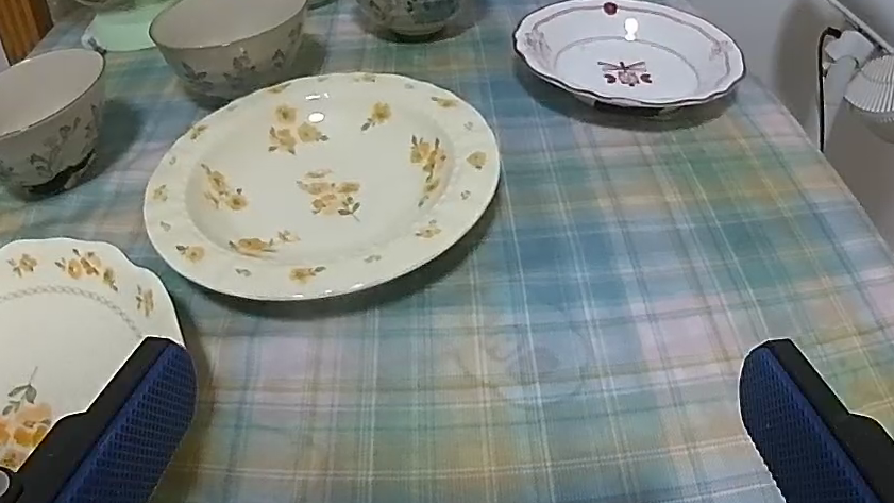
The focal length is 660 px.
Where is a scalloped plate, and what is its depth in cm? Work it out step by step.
Position in the image: (333, 184)
Opposite edges: (144, 216), (499, 157)
Size in the image = sqrt((499 - 144)**2 + (216 - 157)**2) = 360 px
Physical size ~ 20.2 cm
Distance = focal length * physical size / size in the image = 660 * 20.2 / 360 = 37.0 cm
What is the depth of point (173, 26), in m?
0.474
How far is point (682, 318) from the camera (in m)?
0.307
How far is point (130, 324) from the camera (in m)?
0.285
